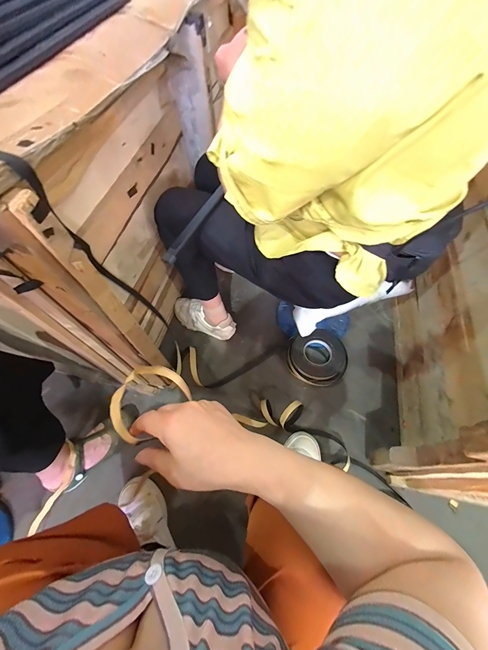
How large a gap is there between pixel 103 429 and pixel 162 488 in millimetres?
209

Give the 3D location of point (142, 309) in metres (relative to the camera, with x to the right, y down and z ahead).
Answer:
(-0.260, -0.041, 0.707)

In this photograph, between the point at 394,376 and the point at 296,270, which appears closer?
the point at 296,270

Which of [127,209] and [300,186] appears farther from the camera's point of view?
[127,209]

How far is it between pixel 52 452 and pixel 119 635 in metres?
0.45

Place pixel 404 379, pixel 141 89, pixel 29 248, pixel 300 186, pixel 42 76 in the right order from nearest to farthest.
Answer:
pixel 300 186 < pixel 29 248 < pixel 42 76 < pixel 141 89 < pixel 404 379

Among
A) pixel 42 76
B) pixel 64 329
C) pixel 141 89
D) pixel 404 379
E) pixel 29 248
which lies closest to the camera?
pixel 29 248

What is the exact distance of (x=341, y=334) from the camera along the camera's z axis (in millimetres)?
869

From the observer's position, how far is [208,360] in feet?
2.76

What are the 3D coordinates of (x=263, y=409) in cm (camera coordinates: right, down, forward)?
(5.0, 22.0, 71.4)

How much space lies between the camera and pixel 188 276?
2.266 feet

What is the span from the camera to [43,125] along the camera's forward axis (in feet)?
1.07

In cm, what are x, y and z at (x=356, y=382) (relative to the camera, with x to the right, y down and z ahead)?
(31.3, 16.0, 76.9)

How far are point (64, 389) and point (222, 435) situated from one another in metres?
0.79

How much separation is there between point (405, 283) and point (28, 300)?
715 mm

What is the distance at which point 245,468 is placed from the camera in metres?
0.23

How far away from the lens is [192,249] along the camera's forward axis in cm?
63.0

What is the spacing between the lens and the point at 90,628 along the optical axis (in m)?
0.20

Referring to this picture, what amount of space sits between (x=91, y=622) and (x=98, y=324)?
375 mm

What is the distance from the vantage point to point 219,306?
2.566 feet

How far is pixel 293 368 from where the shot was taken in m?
0.80

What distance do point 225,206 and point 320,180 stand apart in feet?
1.00

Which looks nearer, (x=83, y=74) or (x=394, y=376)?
(x=83, y=74)
